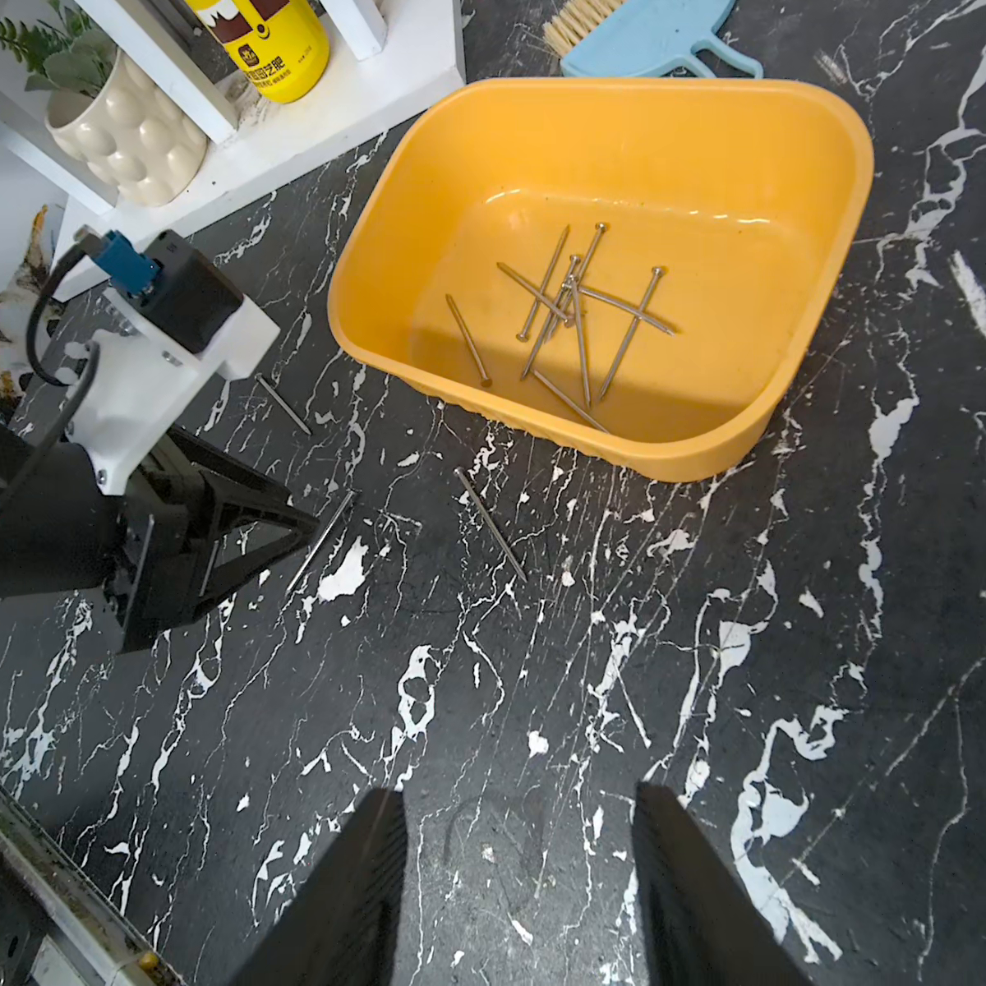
The TCP must translate sideways to align with the shallow yellow-orange plastic storage box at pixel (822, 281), by 10.9 centimetres right.
In the pointing direction, the distance still to close between the jaws and the shallow yellow-orange plastic storage box is 15.2 centimetres.
The vertical component of the shallow yellow-orange plastic storage box's offset from the gripper axis, in the wrist image, is 6.4 centimetres up.
